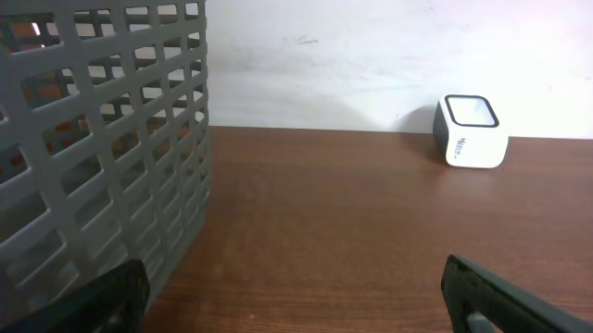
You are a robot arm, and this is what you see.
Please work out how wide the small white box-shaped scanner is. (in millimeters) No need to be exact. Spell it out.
One hundred eighteen millimetres.
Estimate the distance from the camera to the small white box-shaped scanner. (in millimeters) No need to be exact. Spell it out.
Four hundred seventy-one millimetres.
